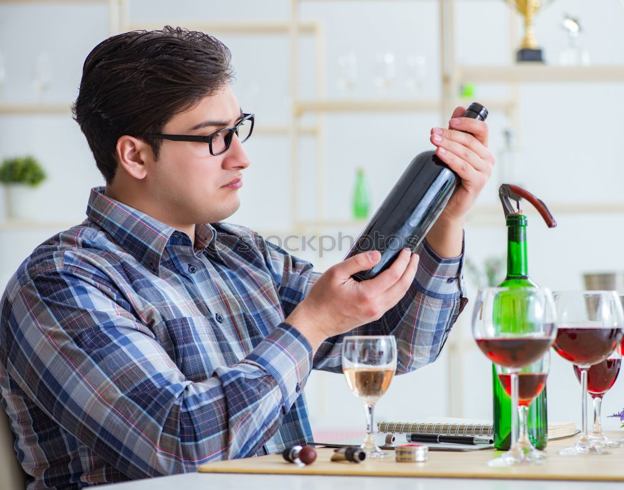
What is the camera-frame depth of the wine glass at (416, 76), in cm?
598.1
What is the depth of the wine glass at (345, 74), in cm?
609.1
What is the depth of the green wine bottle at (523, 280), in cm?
239.4
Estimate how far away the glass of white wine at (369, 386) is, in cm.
232.7
